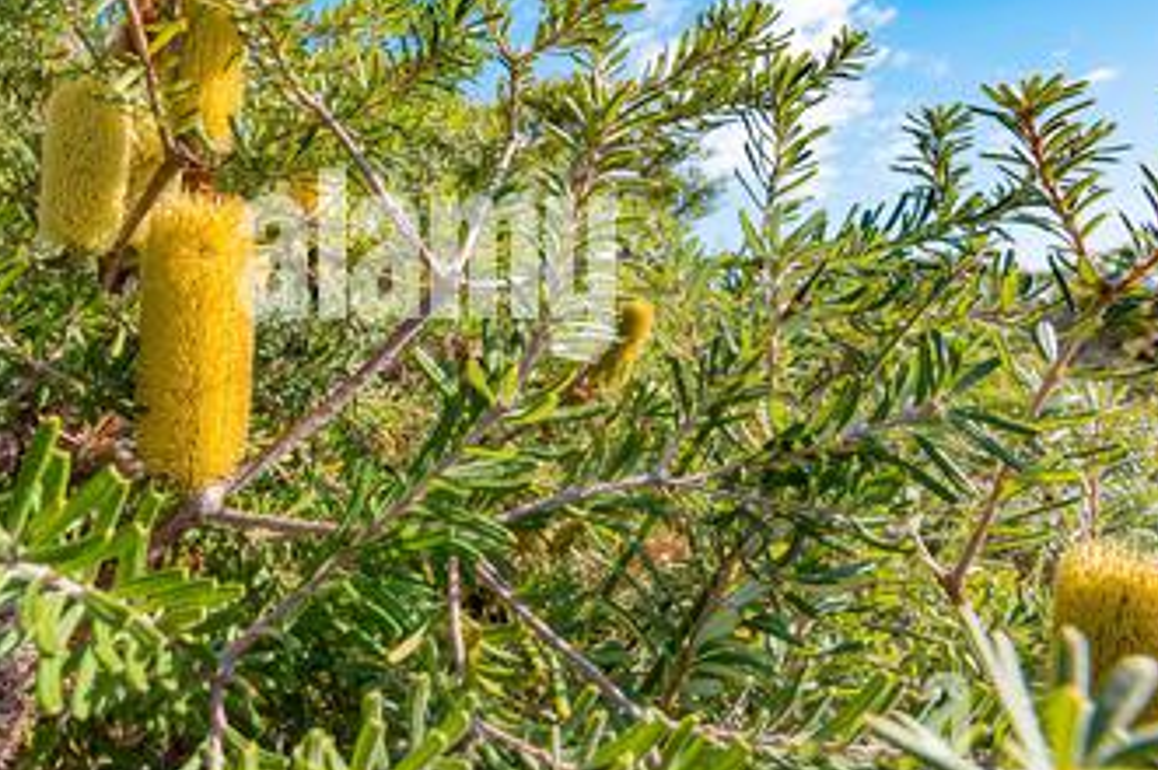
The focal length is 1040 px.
The breadth of the cylindrical flower cone @ (197, 337) is about 0.05 meters.
Relative to the camera, the brown branch @ (561, 645) sits at a depth of 0.49 meters.
In real life, the cylindrical flower cone @ (197, 337) is about 0.14 meters long.
The cylindrical flower cone @ (197, 337) lies at roughly 0.48 meters from the camera.
The distance separating the brown branch @ (561, 645) and the cylindrical flower cone @ (197, 337) is roughly 0.22 meters.
